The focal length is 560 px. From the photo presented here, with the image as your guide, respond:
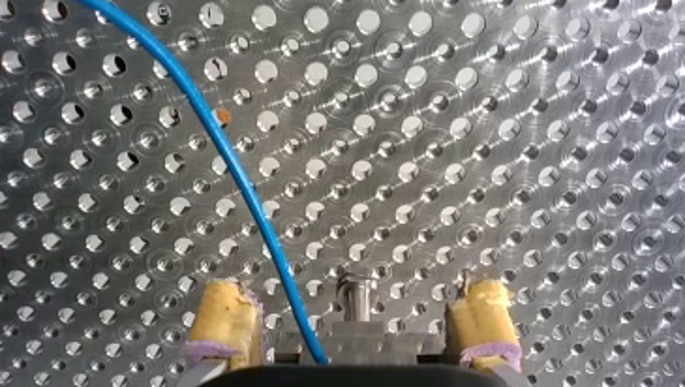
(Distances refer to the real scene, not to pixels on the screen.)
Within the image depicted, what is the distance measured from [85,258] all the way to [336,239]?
0.116 m

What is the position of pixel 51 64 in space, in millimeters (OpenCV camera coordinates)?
(-115, -51, 228)

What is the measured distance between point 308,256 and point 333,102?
0.072m

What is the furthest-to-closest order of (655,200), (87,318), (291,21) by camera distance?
(87,318) > (655,200) > (291,21)

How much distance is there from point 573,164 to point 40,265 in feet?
0.798

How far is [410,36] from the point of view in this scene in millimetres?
221

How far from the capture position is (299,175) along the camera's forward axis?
0.799 ft

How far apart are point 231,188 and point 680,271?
0.682ft

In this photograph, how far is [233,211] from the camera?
0.823ft

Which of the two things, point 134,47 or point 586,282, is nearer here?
point 134,47

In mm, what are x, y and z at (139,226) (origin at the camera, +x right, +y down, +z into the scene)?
(-91, 15, 254)

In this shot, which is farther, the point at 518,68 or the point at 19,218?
the point at 19,218

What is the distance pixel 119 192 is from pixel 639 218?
22.9 cm

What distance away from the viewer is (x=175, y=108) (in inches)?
9.22

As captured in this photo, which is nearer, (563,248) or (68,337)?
(563,248)

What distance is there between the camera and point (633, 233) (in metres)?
0.252

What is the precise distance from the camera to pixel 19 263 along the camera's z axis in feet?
0.864

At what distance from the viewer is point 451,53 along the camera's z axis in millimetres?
224

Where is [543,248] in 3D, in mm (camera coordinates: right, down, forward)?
(91, 25, 256)

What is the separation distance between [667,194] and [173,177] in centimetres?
21.3

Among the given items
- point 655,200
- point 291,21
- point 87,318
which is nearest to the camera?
point 291,21

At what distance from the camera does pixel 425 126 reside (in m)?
0.235

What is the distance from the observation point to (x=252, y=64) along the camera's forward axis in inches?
8.92
